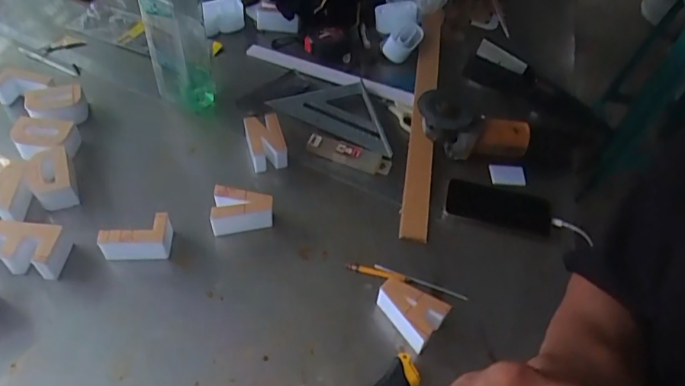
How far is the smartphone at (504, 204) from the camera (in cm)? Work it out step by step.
Edges: (446, 195), (551, 220)
Actual size parallel to the image plane ≈ 16.7 cm
Size in the image = √((551 − 446)² + (220 − 195)²) = 108 px
Focal length ≈ 510 px
Distance = focal length × actual size / size in the image = 510 × 16.7 / 108 = 78.9 cm
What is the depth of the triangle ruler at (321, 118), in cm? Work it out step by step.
Edges: (265, 103), (392, 156)
Actual size parallel to the image plane ≈ 23.1 cm
Size in the image = √((392 − 265)² + (156 − 103)²) = 138 px
Distance = focal length × actual size / size in the image = 510 × 23.1 / 138 = 85.4 cm
